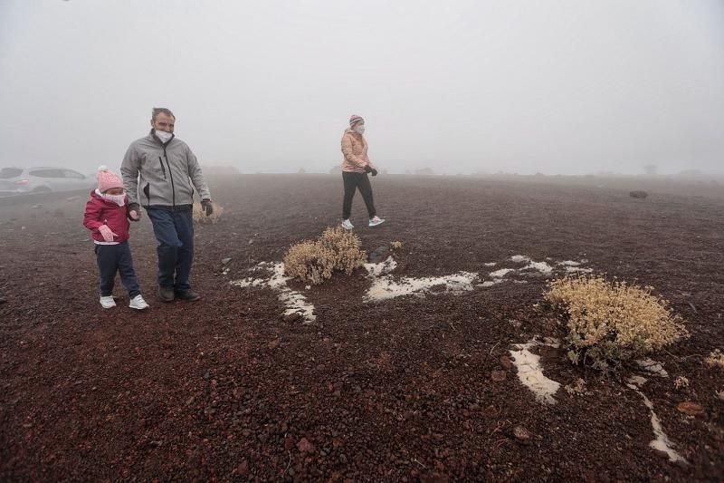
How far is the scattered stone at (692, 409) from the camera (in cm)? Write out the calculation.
Endpoints: (676, 406), (704, 410)
True size: about 20.3 cm
Size in pixels = sqrt((704 - 676)^2 + (410 - 406)^2) = 28 px
Focal length: about 330 px
Depth = focal length * true size / size in pixels = 330 * 20.3 / 28 = 239.2 cm
